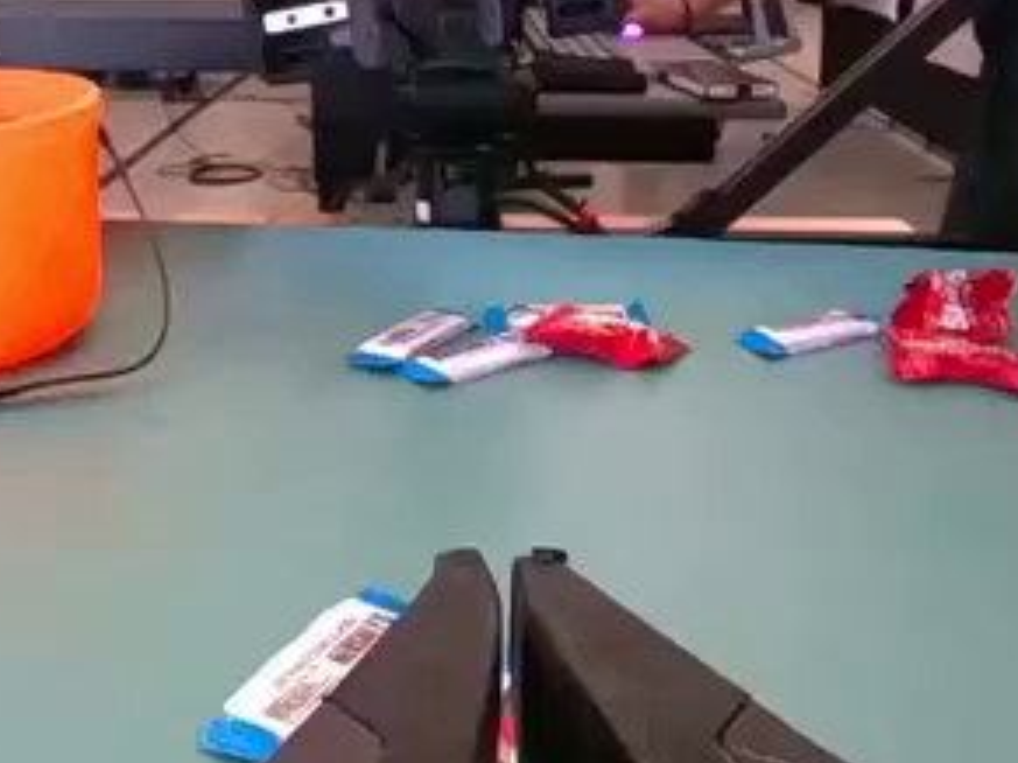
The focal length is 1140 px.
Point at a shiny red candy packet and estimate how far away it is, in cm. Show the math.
Pixel: (596, 337)
Opposite edges: (540, 320), (678, 356)
Size in the image = √((678 - 540)² + (356 - 320)²) = 143 px
True size ≈ 7.4 cm
Distance = focal length · true size / size in the image = 1140 · 7.4 / 143 = 59.0 cm
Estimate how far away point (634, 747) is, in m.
0.067
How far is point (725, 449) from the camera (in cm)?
48.4
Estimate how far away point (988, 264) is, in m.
0.716
